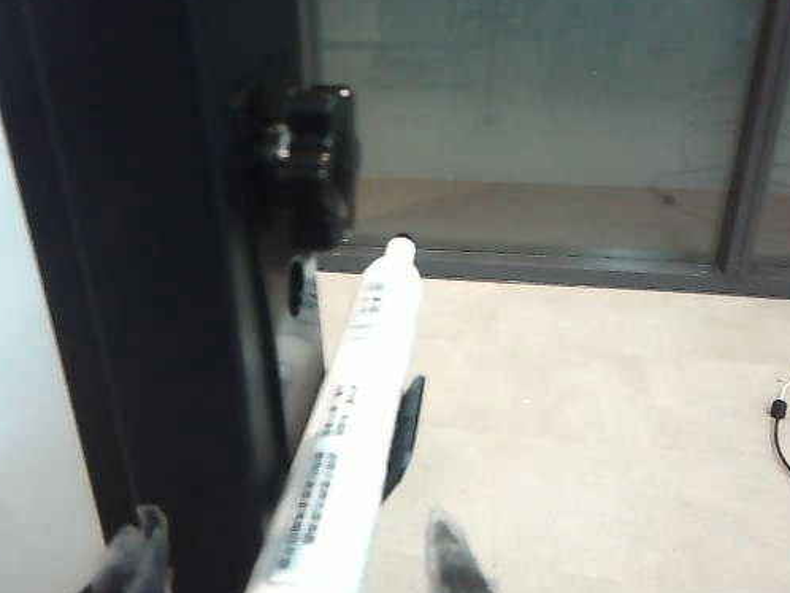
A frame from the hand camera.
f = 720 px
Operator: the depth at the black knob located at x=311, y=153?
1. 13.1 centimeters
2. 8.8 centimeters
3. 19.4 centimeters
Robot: 2. 8.8 centimeters
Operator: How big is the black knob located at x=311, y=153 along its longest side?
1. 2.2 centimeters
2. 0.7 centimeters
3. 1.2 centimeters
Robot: 1. 2.2 centimeters
